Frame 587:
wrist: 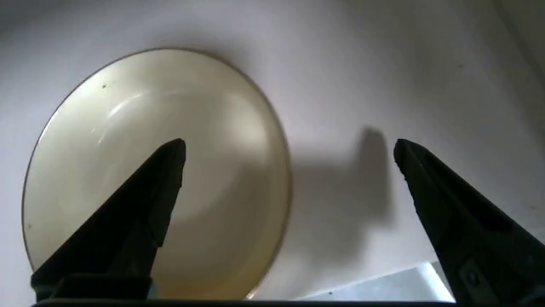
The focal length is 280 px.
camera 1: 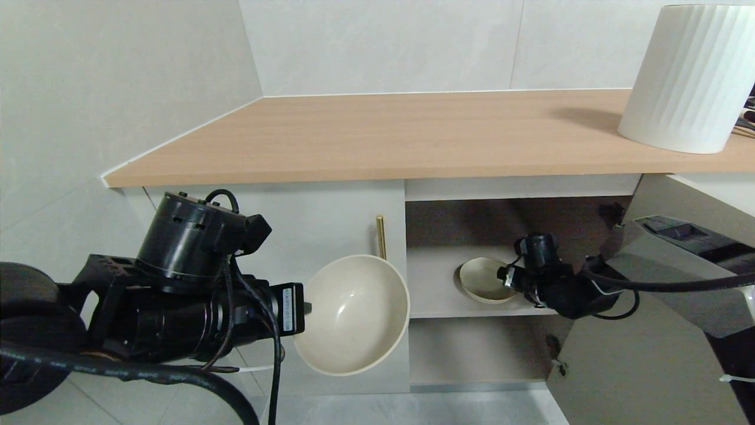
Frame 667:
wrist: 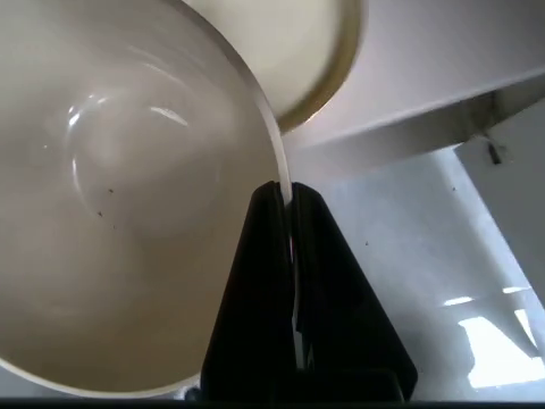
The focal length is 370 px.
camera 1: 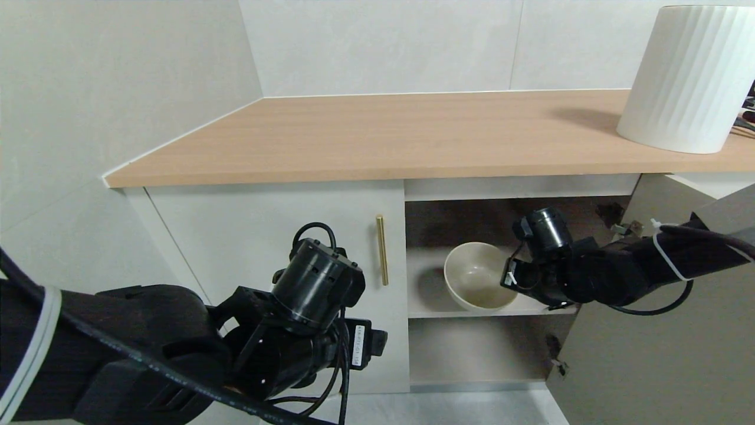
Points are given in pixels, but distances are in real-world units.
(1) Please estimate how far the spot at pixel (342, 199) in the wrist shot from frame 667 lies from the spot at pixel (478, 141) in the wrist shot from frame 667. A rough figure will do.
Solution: 10 inches
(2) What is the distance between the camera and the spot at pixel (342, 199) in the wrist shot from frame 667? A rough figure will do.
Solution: 26 inches
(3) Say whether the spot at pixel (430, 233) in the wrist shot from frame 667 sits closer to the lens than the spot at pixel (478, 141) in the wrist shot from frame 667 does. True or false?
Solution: False
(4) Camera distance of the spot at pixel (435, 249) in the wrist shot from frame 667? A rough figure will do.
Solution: 24 inches
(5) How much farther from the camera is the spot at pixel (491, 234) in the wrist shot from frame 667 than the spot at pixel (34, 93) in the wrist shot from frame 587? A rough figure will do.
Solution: 15 inches
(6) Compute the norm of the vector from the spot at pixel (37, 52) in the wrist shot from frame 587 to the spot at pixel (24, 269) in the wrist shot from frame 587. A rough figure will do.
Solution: 7 inches
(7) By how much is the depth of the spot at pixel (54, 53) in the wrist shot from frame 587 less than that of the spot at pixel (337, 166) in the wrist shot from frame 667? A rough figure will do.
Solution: 12 inches
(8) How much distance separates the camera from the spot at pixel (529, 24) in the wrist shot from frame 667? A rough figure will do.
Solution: 9 inches
